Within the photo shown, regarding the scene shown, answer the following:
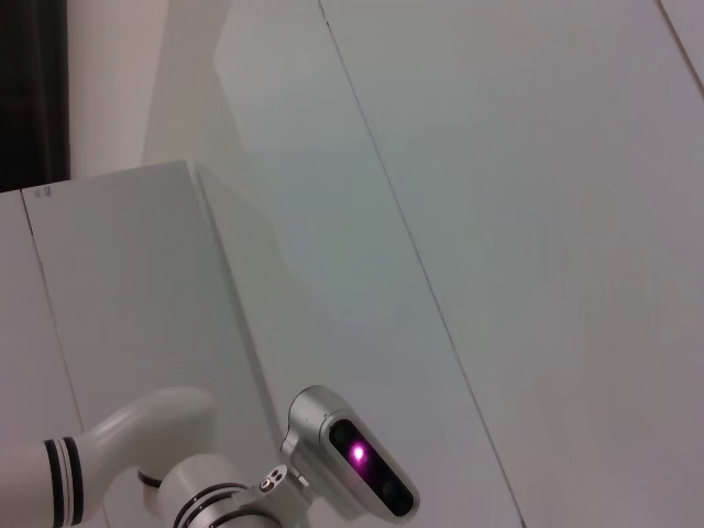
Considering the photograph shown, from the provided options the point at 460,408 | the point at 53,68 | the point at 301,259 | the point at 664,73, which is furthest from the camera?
the point at 53,68

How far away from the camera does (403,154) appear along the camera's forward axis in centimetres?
66.3

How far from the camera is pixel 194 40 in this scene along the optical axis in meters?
1.12

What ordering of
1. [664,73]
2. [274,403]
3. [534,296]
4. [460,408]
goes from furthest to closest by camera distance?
[274,403] → [460,408] → [534,296] → [664,73]

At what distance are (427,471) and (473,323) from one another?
255mm

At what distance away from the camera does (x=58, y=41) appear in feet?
7.08

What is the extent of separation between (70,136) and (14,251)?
1301mm

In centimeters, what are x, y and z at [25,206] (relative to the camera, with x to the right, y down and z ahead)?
(-68.7, -12.4, 138.6)

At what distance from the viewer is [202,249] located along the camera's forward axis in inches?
56.54

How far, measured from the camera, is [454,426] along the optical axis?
2.353ft

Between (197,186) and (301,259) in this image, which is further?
(197,186)

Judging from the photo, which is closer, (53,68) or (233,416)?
(233,416)

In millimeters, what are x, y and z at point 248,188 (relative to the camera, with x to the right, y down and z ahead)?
(-186, -130, 1113)

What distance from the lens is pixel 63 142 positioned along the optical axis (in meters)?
2.64

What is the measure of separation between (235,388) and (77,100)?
129.6cm

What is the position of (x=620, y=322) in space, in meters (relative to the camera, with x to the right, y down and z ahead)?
(0.189, 0.041, 0.485)

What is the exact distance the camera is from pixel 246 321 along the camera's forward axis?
4.570ft

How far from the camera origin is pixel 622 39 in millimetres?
423

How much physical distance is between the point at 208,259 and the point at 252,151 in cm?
45.3

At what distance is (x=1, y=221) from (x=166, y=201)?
32.3cm

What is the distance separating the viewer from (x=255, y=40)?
2.968 feet

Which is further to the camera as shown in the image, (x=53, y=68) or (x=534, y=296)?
(x=53, y=68)

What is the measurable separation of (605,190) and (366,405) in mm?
528
